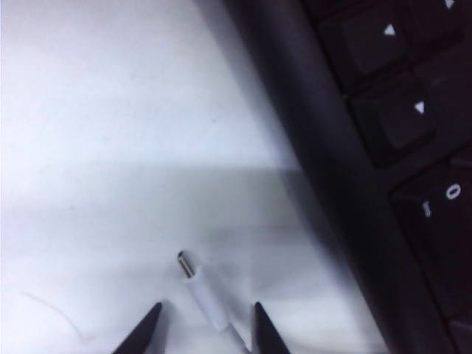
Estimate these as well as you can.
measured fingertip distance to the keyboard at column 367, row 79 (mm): 74
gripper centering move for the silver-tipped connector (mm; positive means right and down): [-8, -6]
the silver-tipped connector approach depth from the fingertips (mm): 10
